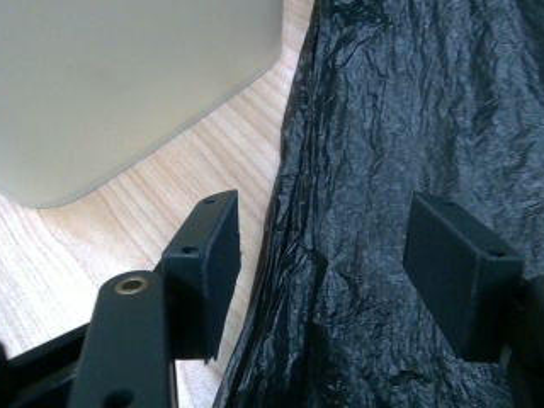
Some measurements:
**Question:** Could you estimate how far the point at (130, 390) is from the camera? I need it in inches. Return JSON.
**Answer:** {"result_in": 1.8}

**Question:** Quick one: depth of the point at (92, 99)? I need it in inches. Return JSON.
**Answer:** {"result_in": 4.9}

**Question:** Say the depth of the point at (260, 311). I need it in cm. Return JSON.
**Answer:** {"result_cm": 12.5}

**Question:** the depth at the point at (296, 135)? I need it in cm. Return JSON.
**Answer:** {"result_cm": 15.3}

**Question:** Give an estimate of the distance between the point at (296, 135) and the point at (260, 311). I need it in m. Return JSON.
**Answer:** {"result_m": 0.072}

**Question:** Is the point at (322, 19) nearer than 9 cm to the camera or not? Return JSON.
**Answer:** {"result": false}

